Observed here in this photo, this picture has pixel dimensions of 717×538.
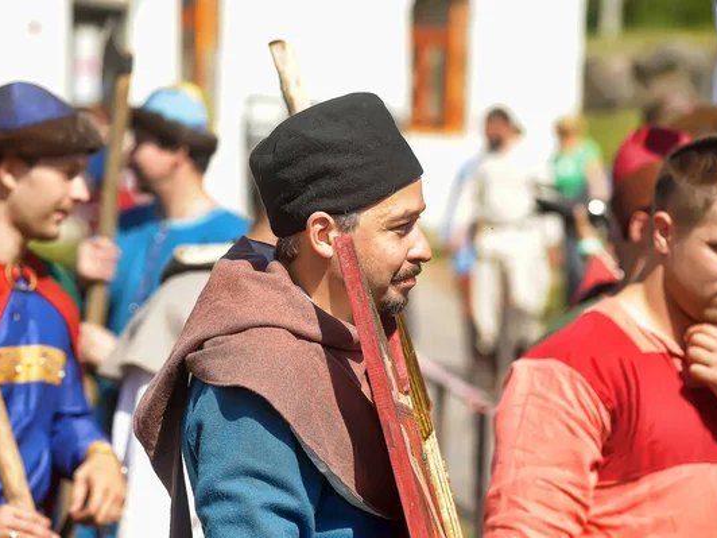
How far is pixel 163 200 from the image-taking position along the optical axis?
11477 mm

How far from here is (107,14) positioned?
34.3m

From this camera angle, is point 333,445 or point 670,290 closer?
point 333,445

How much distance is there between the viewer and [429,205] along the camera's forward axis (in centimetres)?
4178

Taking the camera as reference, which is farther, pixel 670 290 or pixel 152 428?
pixel 670 290

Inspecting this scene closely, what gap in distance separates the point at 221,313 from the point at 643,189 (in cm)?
393

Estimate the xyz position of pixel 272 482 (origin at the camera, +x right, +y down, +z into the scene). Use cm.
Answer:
(-15, 36, 505)

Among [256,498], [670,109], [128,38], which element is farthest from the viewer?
[128,38]

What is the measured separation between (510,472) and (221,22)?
3003cm

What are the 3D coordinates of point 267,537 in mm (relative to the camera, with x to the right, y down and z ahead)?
(-151, 446, 4961)

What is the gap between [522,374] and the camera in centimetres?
660

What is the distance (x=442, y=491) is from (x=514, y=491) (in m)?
0.72

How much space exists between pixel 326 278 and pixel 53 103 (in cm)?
315

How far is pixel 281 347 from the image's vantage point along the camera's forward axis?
17.2 feet

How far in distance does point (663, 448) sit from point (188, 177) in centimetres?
535

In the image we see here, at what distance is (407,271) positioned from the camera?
17.9 ft

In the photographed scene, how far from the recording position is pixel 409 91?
40.4m

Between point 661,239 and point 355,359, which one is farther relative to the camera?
point 661,239

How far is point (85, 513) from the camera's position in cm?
794

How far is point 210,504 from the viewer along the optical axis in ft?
16.6

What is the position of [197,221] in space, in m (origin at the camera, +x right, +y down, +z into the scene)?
(-0.60, -0.18, 11.08)

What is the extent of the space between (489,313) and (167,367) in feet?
64.8

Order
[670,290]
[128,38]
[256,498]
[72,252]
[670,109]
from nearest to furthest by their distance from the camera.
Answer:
1. [256,498]
2. [670,290]
3. [670,109]
4. [72,252]
5. [128,38]
